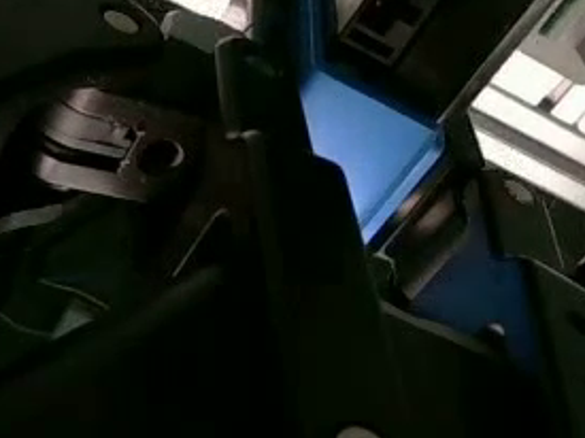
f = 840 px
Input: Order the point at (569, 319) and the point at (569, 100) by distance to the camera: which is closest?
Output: the point at (569, 319)
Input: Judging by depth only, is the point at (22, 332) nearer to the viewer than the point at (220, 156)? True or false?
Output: false
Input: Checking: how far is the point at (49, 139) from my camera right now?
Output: 10 centimeters
